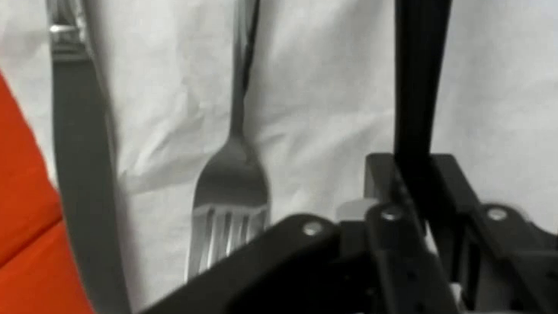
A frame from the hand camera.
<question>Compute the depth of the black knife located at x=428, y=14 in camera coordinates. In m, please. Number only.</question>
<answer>0.135</answer>
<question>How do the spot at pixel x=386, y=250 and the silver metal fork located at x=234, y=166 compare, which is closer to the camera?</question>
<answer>spot at pixel x=386, y=250</answer>
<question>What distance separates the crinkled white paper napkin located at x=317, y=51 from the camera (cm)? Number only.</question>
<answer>17.4</answer>
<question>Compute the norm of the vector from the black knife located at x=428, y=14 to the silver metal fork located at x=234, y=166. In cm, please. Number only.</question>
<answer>8.6</answer>
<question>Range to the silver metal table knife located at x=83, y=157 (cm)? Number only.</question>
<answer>19.3</answer>
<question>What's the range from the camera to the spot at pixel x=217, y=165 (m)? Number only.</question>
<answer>0.192</answer>
